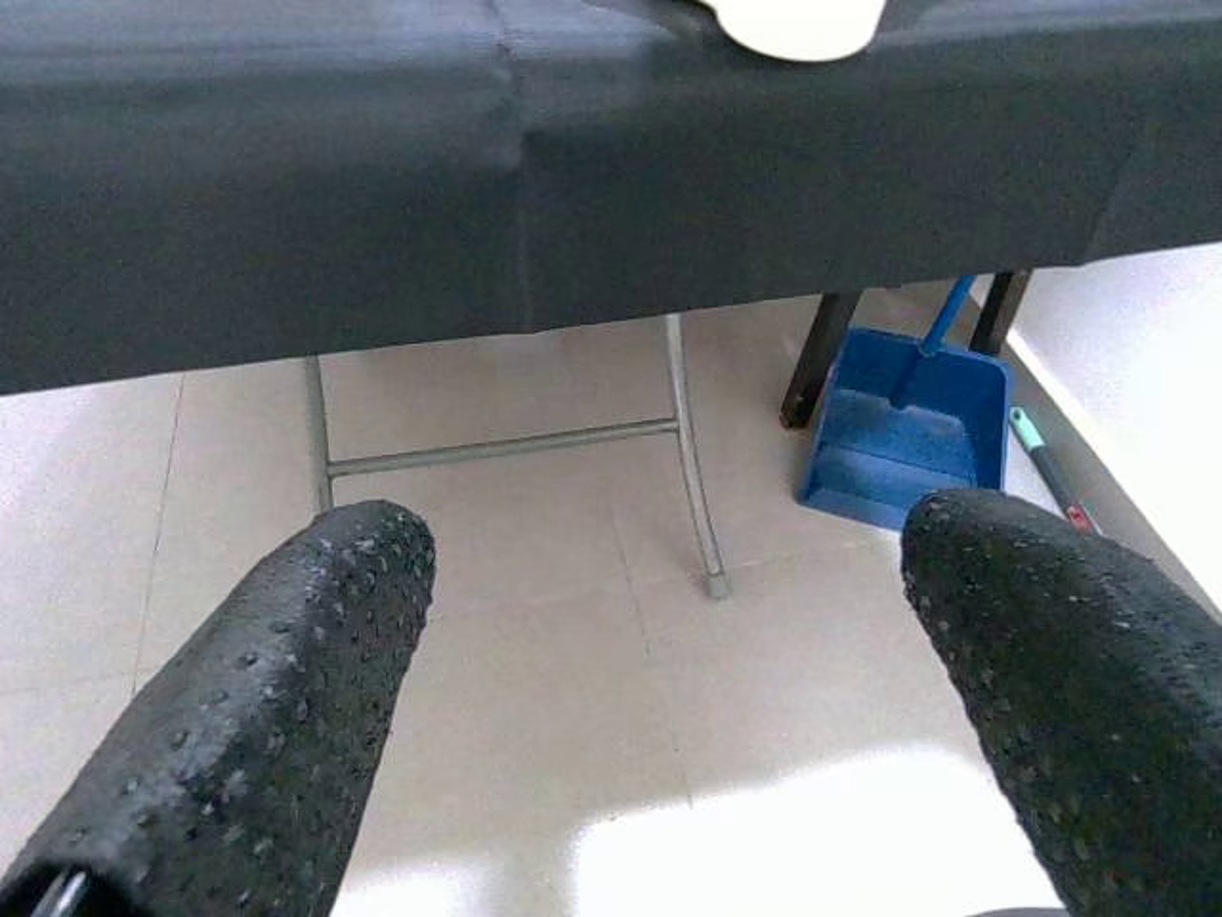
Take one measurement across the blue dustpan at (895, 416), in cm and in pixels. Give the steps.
Actual size ≈ 24.4 cm
Edges: (814, 448), (1008, 372)
Size in pixels = sqrt((1008 - 814)^2 + (448 - 372)^2) = 208 px
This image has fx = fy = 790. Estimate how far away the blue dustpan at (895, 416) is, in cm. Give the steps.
Depth = focal length * actual size / size in pixels = 790 * 24.4 / 208 = 92.7 cm
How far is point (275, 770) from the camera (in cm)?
6.1
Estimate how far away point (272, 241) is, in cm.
28.4
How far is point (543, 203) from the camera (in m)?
0.30
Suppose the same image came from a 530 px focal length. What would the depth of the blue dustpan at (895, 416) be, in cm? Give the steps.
Depth = focal length * actual size / size in pixels = 530 * 24.4 / 208 = 62.2 cm
